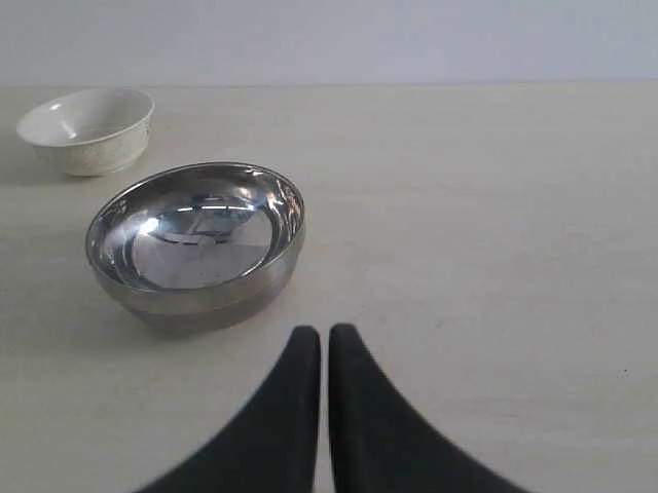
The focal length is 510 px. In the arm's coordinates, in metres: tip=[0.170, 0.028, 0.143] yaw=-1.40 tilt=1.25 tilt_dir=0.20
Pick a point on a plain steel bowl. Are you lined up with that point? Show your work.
Plain steel bowl: pixel (196, 241)
Spot straight below the gripper: below the image
Offset right in the image ≈ -0.107 m
Offset up in the image ≈ 0.223 m
Image right, in the arm's axes = (cos(yaw), sin(yaw)) = (cos(-1.40), sin(-1.40)) = (0.170, -0.985)
Image up, in the arm's axes = (-sin(yaw), cos(yaw)) = (0.985, 0.170)
Move = offset right × image right + offset up × image up = -0.107 × (0.170, -0.985) + 0.223 × (0.985, 0.170) = (0.201, 0.143) m
New position = tip + move = (0.170, 0.028) + (0.201, 0.143) = (0.371, 0.171) m
Distance to move = √(0.201² + 0.143²) = 0.247 m
Lined up (within 0.02 m)? 0.247 ≥ 0.02, so no
